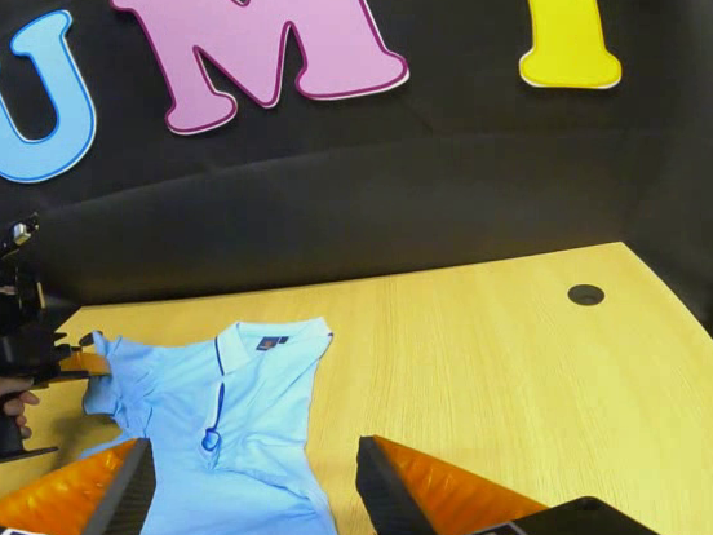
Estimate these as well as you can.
- farther one between the surface at (499, 291) and the surface at (395, 56): the surface at (499, 291)
- the surface at (350, 409) observed depth: 0.420 m
- lens-to-surface at (490, 247) distance: 0.633 m
- estimated depth of the surface at (70, 443): 0.408 m
